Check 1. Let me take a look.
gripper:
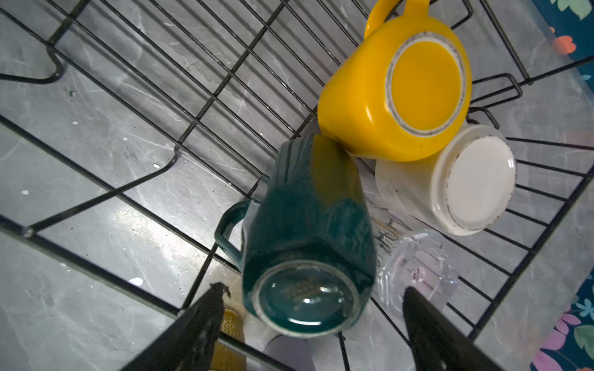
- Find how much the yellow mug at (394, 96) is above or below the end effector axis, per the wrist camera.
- 7.4 cm up
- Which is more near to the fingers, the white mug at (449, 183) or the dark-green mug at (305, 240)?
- the dark-green mug
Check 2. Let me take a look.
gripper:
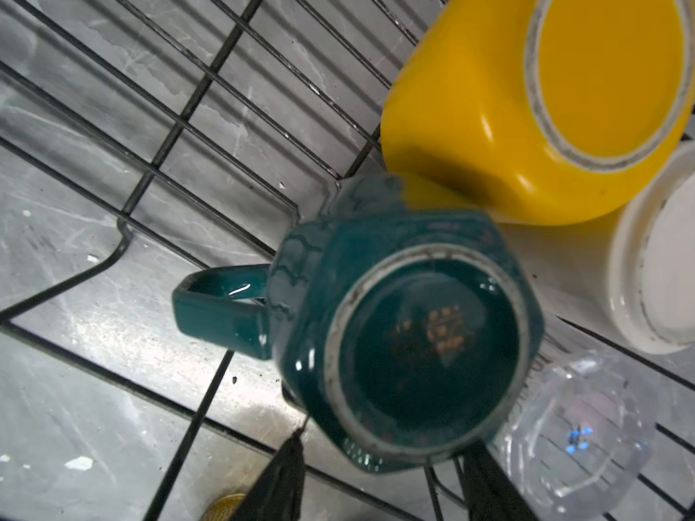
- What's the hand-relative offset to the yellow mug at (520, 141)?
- 3.7 cm right, 7.8 cm up and 2.7 cm forward
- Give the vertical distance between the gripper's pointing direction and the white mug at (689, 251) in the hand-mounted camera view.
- 3.7 cm up
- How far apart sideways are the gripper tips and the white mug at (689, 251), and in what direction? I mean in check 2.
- 12.1 cm right
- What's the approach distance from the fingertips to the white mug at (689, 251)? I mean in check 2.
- roughly 5.2 cm
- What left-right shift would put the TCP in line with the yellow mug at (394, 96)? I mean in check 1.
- 4.7 cm right
